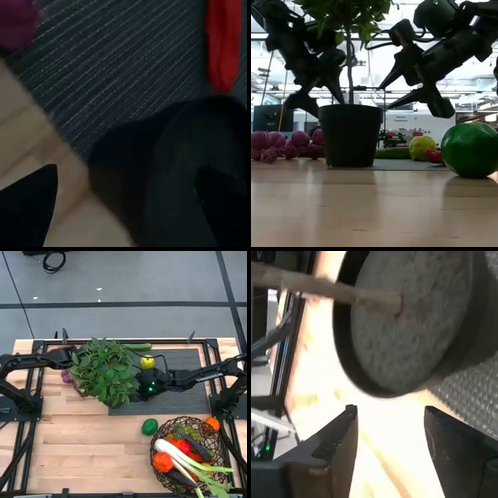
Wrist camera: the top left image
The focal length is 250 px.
Query: Compute the distance along the gripper's forward axis from the finger tips to the red chili at pixel (x=223, y=41).
A: 26 inches
B: 12 inches
C: 8 inches
D: 17 inches
Result: C
Query: How far is the red chili at pixel (x=223, y=41) laterally from where the fingertips are?
A: right 5 inches
B: left 5 inches
Result: A
Query: Identify whether the end effector should move up or down in the wrist image to point at the red chili at pixel (x=223, y=41).
A: down
B: up
Result: B
